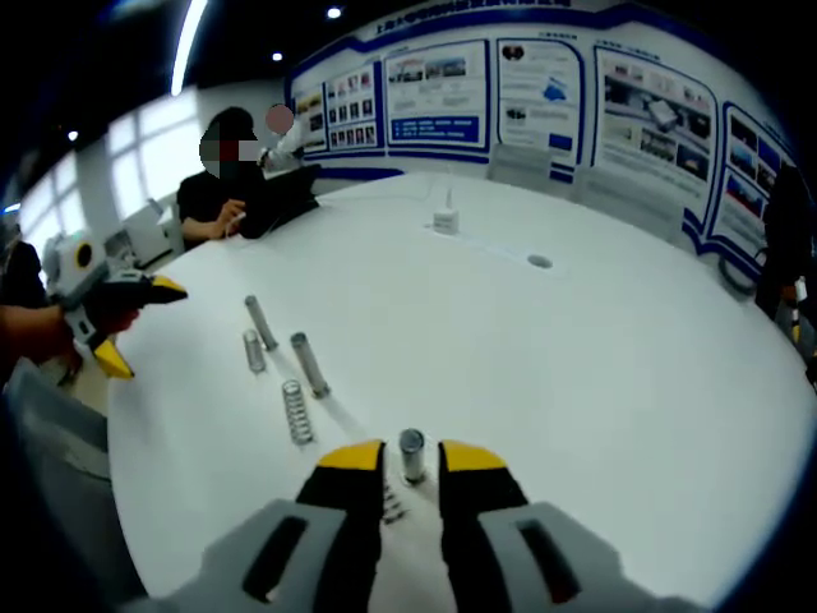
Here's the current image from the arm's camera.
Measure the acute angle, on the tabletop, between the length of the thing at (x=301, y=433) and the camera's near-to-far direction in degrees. 24°
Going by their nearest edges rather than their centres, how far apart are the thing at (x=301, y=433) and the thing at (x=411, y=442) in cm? 7 cm
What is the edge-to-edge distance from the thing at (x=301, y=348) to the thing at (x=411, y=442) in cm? 9 cm
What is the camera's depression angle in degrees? 36°
